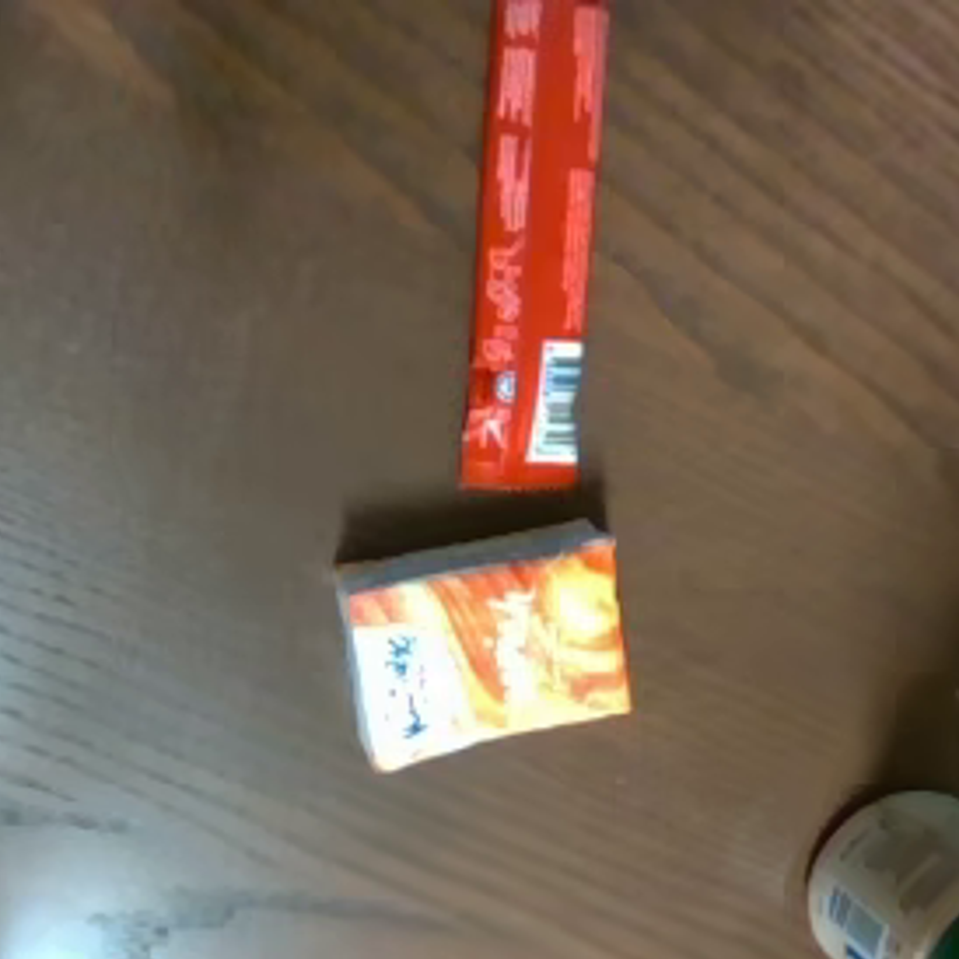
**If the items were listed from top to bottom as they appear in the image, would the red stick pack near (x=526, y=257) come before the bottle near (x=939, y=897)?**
yes

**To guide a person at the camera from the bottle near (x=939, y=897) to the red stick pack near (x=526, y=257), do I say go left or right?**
left

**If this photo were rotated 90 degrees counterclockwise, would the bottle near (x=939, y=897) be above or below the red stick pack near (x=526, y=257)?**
above

